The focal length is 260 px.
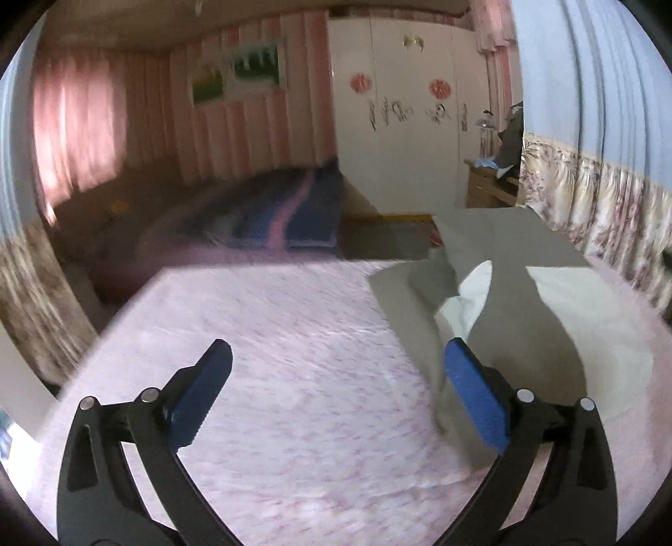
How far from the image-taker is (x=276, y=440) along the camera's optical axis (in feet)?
0.605

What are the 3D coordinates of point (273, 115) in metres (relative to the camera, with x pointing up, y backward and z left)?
(1.781, -2.574, 0.734)

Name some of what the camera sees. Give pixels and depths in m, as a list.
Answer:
- grey-and-white garment (525, 302): 0.195 m
- pink bed (273, 356): 0.273 m
- wardrobe (411, 117): 2.049 m

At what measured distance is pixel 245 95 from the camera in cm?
242.7

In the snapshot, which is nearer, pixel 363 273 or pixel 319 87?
pixel 363 273

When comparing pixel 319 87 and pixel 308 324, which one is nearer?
pixel 308 324

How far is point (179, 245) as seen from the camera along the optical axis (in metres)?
1.221

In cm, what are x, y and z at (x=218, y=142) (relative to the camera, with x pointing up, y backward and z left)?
(157.7, -271.6, 147.1)

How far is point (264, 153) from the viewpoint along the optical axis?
2.811 metres

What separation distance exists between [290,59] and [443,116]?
5.975 ft

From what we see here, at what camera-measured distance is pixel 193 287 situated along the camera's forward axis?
40.6 centimetres

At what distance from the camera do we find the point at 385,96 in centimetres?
197.2

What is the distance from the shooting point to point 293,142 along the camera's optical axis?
8.993ft

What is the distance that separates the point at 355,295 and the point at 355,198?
2261 mm

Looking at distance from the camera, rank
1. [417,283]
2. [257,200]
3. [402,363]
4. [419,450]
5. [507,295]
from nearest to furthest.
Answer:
1. [419,450]
2. [507,295]
3. [402,363]
4. [417,283]
5. [257,200]

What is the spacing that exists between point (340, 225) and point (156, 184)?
2.621 metres

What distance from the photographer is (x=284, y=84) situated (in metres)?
2.374

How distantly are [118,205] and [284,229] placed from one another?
1977 mm
